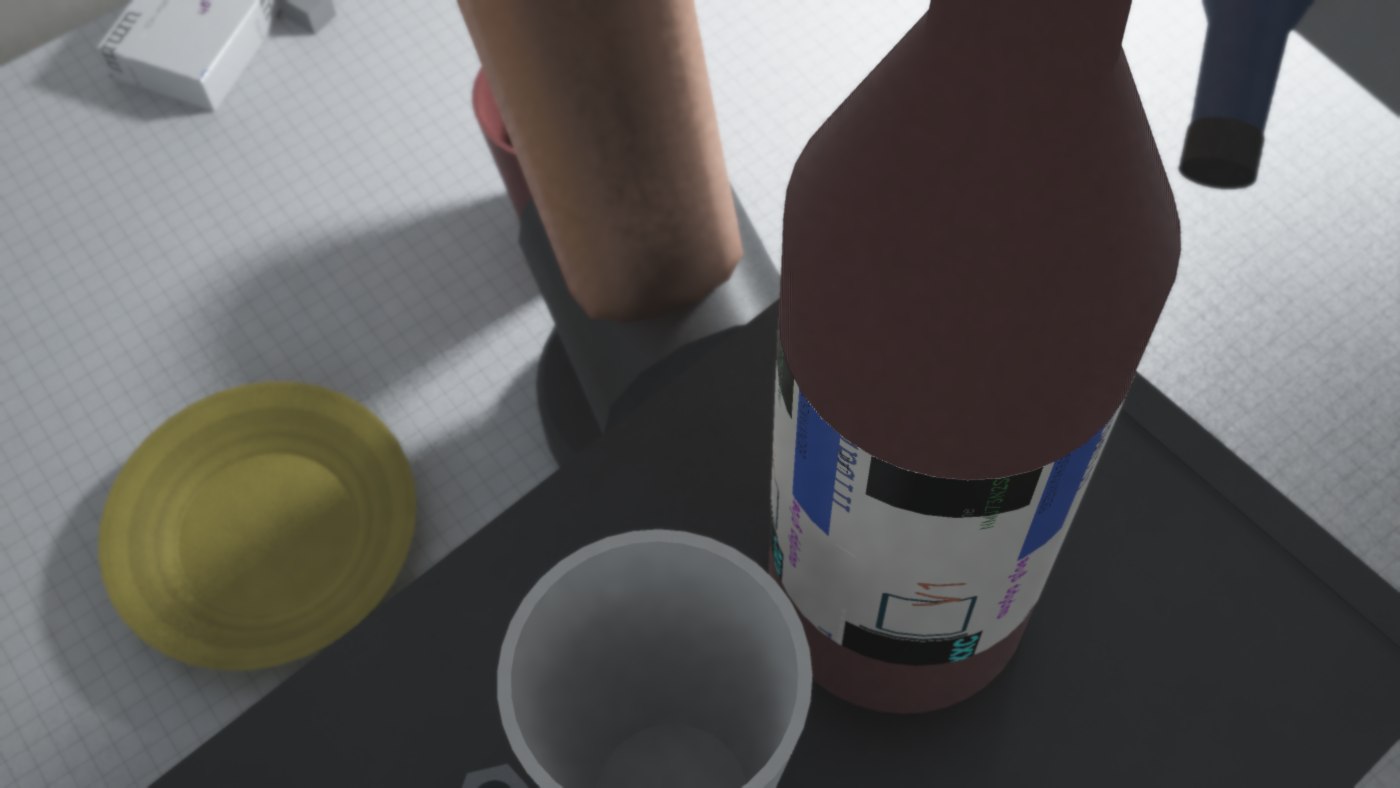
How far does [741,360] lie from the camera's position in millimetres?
511

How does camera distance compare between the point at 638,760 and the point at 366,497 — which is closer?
the point at 638,760

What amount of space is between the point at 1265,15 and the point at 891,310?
40.7 cm

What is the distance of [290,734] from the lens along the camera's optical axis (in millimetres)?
455

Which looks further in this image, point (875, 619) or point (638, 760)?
point (638, 760)

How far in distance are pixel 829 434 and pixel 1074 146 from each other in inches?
3.62

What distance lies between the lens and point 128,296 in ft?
2.940

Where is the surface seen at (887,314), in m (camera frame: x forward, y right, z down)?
(0.289, 0.034, -0.014)

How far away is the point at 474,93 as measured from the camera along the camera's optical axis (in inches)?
32.20

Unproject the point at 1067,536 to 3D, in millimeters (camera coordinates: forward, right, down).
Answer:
(479, 109, 42)

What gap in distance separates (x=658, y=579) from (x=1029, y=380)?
0.122m

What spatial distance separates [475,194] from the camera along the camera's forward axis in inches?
36.42

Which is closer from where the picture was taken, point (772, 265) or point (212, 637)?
point (772, 265)

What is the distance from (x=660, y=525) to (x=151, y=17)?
24.69 inches

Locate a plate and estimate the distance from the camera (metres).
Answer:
(257, 525), 0.822 metres

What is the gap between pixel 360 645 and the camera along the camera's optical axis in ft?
1.533

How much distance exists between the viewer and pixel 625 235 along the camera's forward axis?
0.637 m

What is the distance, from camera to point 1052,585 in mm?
472
